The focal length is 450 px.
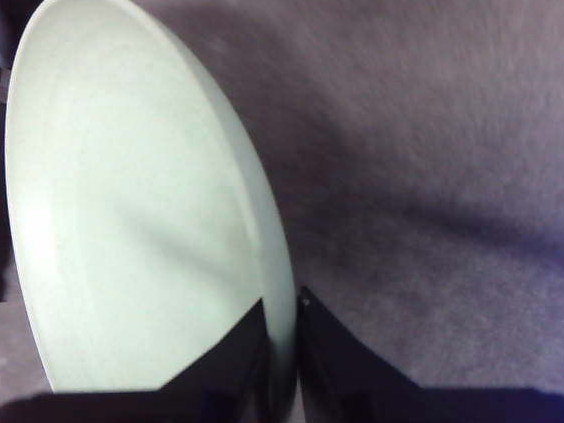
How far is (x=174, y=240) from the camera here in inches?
7.35

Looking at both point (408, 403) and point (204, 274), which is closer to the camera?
point (408, 403)

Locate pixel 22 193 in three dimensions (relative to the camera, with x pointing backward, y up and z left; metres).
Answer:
(-0.232, 0.009, 0.130)

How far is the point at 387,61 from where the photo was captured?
0.624ft

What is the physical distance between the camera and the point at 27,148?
0.22m

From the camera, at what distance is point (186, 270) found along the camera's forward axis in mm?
188

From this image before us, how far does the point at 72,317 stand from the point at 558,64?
236 mm

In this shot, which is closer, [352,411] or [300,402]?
[352,411]

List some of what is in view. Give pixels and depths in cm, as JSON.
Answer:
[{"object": "green plate", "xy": [132, 211], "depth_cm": 20.1}]

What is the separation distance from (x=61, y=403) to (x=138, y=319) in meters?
0.16

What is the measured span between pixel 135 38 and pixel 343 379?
0.417 ft

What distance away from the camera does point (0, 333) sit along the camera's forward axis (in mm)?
375

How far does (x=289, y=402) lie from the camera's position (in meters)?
0.11

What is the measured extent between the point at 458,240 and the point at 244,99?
0.401 ft

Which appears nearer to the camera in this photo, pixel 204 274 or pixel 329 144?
pixel 204 274

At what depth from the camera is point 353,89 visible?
0.652 feet

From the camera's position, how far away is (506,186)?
0.17m

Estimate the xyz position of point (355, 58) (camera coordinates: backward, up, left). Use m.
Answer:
(-0.198, 0.067, -0.032)
